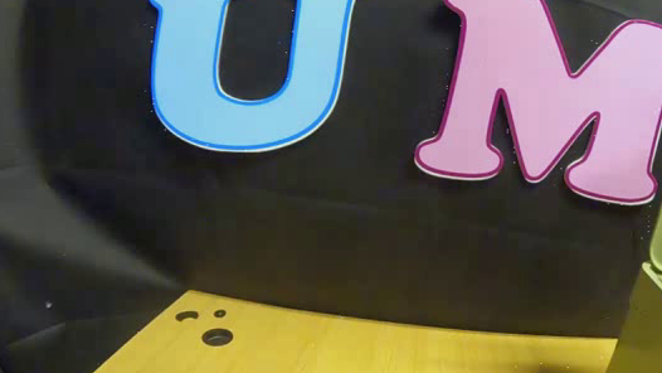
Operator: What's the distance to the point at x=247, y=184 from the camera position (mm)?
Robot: It's 602 mm away.
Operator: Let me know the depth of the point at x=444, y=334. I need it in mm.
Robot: Close to 610 mm.
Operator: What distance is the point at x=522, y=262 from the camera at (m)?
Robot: The point at x=522, y=262 sits about 0.531 m away.
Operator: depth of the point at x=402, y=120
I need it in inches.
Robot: It's about 20.1 in away.
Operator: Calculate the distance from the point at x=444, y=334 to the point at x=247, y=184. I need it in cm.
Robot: Looks like 42.3 cm.
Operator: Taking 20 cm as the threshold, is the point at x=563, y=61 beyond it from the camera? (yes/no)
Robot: Yes.
